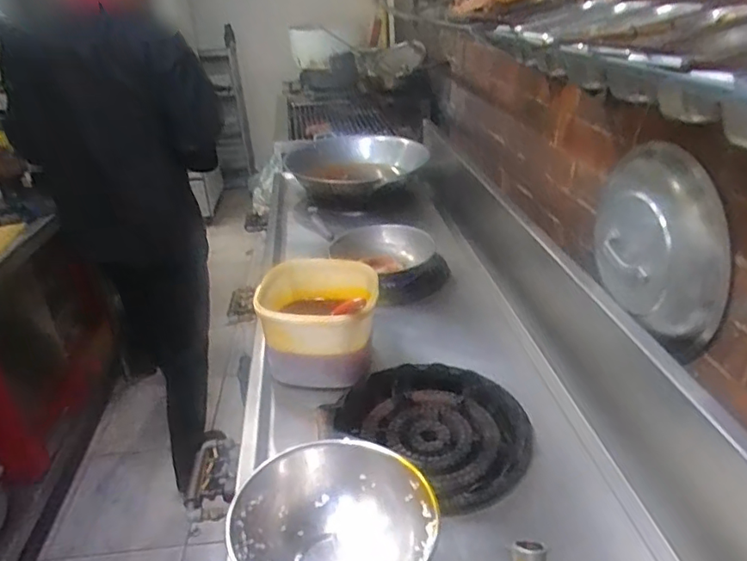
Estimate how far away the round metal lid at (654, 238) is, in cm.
84.0
